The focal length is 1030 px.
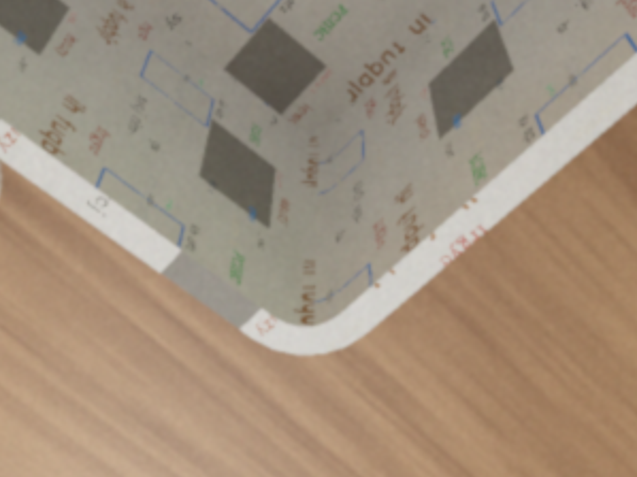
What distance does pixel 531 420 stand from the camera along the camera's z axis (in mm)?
318

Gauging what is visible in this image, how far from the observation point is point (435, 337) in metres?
0.302

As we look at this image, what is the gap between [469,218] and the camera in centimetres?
18.0

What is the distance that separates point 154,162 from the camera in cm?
19.8

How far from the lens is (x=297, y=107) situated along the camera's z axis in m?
0.262

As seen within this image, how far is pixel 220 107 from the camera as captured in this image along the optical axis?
239 mm
